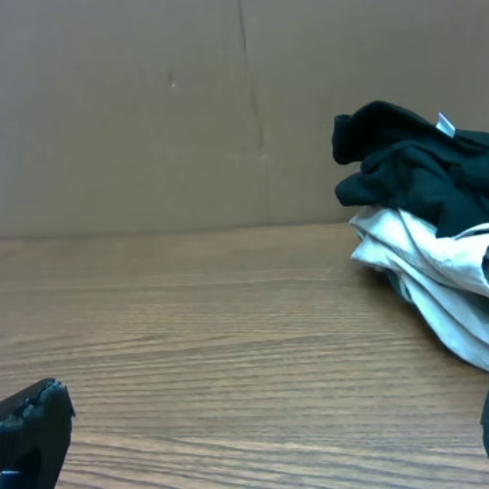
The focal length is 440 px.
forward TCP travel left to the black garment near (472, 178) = 257 millimeters.
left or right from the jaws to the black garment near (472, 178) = Right.
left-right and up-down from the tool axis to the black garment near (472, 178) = Right: 149 millimeters / down: 24 millimeters.
